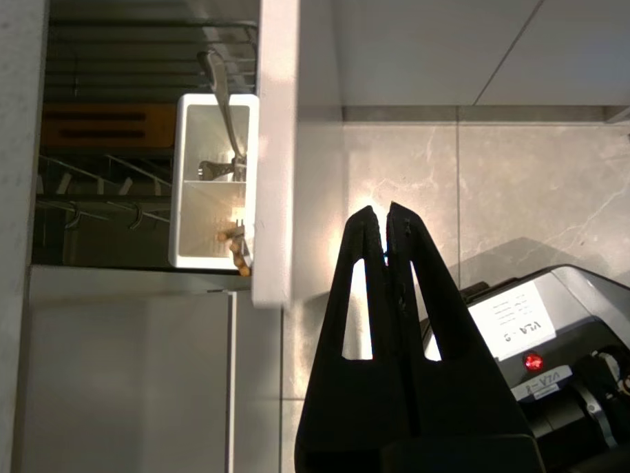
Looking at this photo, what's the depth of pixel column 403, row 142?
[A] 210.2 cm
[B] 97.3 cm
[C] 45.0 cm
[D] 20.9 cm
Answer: B
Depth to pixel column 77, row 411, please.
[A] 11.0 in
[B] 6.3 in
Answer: A
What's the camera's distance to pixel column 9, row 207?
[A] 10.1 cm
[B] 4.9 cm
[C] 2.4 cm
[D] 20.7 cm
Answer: D
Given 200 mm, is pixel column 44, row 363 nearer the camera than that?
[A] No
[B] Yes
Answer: A
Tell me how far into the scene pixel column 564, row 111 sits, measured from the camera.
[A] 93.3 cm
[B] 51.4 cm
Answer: A
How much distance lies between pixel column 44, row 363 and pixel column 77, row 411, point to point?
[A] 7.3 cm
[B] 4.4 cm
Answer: B
